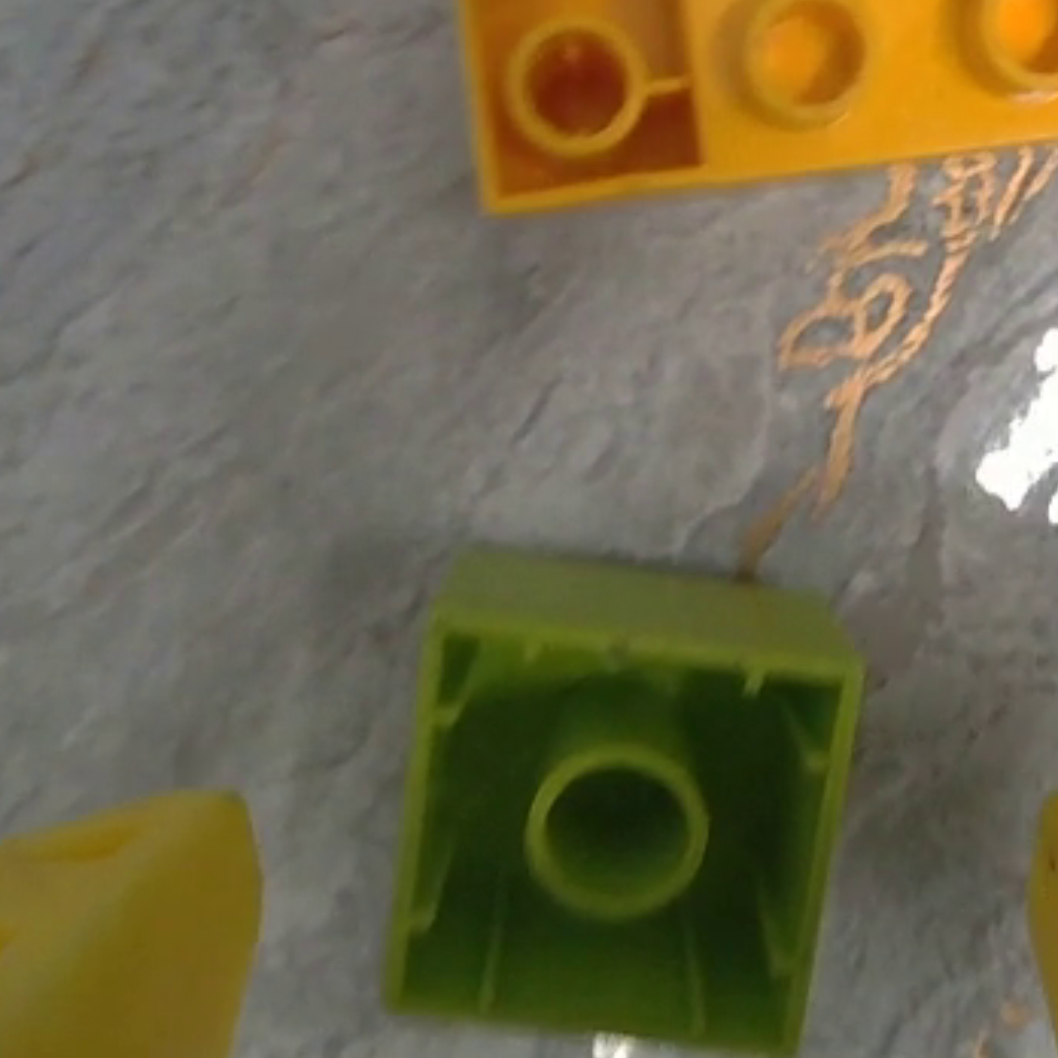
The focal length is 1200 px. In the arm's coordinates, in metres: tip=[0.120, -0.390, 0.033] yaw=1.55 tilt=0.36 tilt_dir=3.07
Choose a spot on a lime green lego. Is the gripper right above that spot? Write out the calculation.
Lime green lego: pixel (633, 734)
Going straight down, the gripper lands at: (642, 858)
Error right in the picture ≈ 0.000 m
Error up in the picture ≈ 0.010 m
Picture right, in the arm's axes = (cos(yaw), sin(yaw)) = (cos(1.55), sin(1.55)) = (0.021, 1.000)
Picture up, in the arm's axes = (-sin(yaw), cos(yaw)) = (-1.000, 0.021)
Move = error right × picture right + error up × picture up = 0.000 × (0.021, 1.000) + 0.010 × (-1.000, 0.021) = (-0.010, 0.000) m
Target = tip + move = (0.120, -0.390) + (-0.010, 0.000) = (0.110, -0.390) m
Length of the move = √((-0.010)² + 0.000²) = 0.010 m
Lined up (within 0.02 m)? 0.010 < 0.02, so yes
